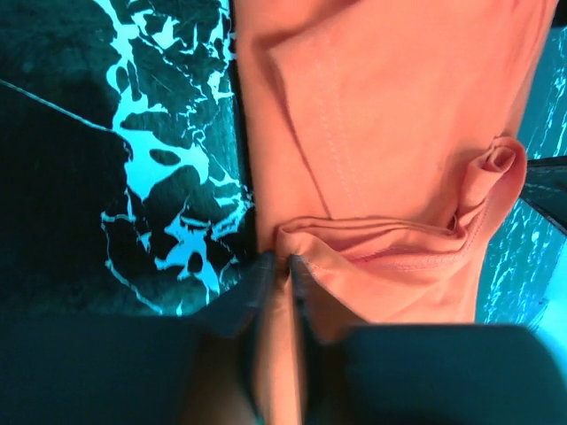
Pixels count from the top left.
### Using depth, how far is the orange cloth at pixel (x=381, y=133) from the spot at pixel (x=234, y=142)? A rough figure will do.
7cm.

### What's the range from the camera to the spot at pixel (x=377, y=119)? A rough figure will do.
15cm.

### What is the depth value of the orange cloth at pixel (x=381, y=133)? A rough figure will do.
15cm.

